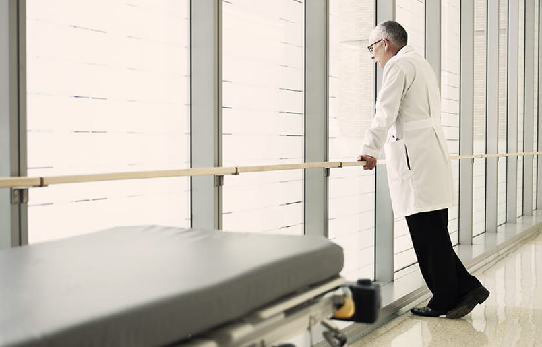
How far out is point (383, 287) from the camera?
14.5 ft

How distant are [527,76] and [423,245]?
19.9ft

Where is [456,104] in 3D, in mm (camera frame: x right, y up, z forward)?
(1698, 635, 6409)

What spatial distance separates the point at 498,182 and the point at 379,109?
4.72 m

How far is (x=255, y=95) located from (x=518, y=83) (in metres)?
6.55

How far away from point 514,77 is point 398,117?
5072 millimetres

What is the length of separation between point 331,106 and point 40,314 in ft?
10.4

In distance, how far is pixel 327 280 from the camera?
161 cm

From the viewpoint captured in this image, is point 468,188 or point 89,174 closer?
point 89,174

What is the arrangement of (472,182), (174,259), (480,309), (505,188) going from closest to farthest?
(174,259) < (480,309) < (472,182) < (505,188)

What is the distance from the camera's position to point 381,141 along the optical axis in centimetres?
361

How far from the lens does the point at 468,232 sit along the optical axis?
6332 millimetres

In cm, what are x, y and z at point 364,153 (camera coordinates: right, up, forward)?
(47, 10, 353)

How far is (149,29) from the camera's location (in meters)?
2.75

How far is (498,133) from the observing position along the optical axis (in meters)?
7.61

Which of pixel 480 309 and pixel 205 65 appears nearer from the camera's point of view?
pixel 205 65

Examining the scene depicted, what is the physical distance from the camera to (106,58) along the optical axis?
2550 millimetres

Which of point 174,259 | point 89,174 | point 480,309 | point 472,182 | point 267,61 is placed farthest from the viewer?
point 472,182

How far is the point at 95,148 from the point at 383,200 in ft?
8.18

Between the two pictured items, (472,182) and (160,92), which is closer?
(160,92)

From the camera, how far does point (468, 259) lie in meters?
5.51

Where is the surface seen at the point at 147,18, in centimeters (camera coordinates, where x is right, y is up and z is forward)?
(-47, 60, 274)

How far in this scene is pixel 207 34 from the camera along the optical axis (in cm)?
289
